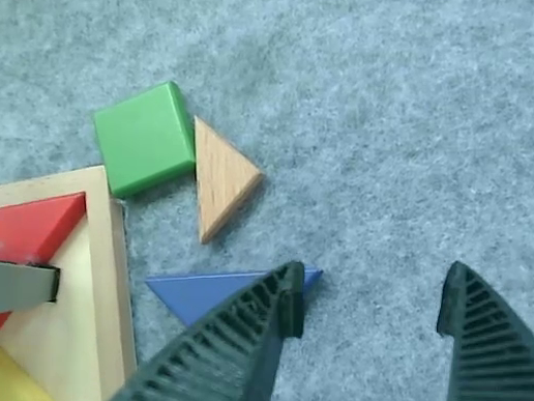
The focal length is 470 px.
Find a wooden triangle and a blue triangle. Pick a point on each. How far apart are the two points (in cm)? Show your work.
Wooden triangle: at (218, 187), depth ≈ 17.1 cm
Blue triangle: at (196, 294), depth ≈ 16.8 cm
Offset across the image ≈ 3.9 cm
Depth offset = 17.1 − 16.8 = 0.3 cm
Total distance = √(offset across the image² + depth offset²) = √(3.9² + 0.3²) = 3.9 cm
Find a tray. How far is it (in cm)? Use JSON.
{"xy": [119, 292], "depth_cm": 17.8}
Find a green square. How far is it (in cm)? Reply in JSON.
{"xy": [144, 139], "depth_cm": 17.9}
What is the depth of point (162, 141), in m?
0.177
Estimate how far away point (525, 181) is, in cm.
16.3
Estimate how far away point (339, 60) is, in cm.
18.0
